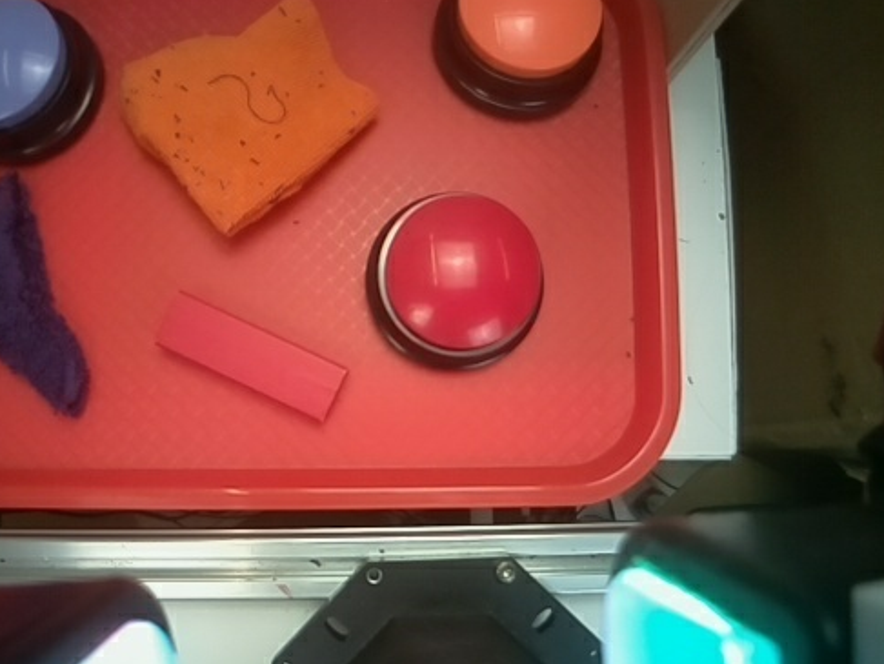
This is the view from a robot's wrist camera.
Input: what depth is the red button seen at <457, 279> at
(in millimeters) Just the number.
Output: 259
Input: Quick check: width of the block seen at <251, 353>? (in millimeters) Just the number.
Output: 26
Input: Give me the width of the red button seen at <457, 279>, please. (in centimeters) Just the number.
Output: 7
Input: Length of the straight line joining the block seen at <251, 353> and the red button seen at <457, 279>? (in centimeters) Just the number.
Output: 10
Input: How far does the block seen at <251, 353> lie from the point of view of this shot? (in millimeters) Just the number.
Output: 272
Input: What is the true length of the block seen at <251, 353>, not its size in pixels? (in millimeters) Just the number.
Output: 86
